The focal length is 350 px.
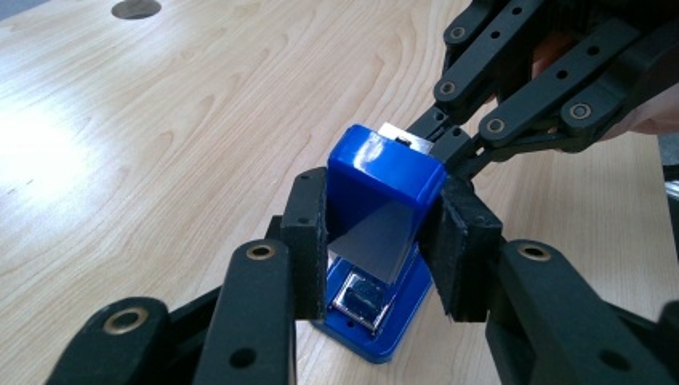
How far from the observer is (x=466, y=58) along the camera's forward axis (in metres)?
0.121

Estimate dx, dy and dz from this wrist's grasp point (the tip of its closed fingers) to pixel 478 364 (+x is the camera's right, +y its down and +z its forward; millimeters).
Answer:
(60, 79, 60)

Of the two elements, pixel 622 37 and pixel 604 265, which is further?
pixel 604 265

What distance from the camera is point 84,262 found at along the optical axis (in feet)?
0.629

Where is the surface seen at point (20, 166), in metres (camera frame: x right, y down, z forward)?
(-0.212, -0.018, 0.229)

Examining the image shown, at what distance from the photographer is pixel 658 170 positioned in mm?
270

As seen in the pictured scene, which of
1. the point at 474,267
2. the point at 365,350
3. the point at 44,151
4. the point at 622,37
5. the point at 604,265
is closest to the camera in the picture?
the point at 474,267

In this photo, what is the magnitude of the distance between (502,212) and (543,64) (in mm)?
116

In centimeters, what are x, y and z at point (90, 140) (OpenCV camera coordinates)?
(-17.9, -3.8, 24.8)

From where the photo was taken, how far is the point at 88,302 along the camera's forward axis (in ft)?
0.586

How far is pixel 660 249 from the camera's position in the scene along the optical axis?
225mm

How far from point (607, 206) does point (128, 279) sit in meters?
0.311

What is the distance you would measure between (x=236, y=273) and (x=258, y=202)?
16.3cm

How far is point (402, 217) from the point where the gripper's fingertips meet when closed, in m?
0.033

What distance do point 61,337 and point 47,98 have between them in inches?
7.91

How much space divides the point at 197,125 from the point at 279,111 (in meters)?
0.064

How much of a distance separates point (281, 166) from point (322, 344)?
12.3 centimetres

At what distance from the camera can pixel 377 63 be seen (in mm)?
335

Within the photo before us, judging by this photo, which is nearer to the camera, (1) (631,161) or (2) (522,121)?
(2) (522,121)

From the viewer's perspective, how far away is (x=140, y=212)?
0.701 ft

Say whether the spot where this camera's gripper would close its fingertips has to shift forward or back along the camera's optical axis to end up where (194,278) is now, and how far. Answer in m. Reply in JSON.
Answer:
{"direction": "forward", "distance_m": 0.077}

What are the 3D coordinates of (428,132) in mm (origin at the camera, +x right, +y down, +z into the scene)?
(31, -21, 123)

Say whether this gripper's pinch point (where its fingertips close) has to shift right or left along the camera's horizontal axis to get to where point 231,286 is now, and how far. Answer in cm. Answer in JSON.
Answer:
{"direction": "left", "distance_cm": 2.9}

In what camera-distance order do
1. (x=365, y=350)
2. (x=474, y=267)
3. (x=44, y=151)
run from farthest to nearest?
1. (x=44, y=151)
2. (x=365, y=350)
3. (x=474, y=267)

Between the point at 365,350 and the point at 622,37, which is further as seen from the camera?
the point at 365,350

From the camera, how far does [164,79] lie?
0.297m

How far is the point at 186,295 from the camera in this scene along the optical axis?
0.604 feet
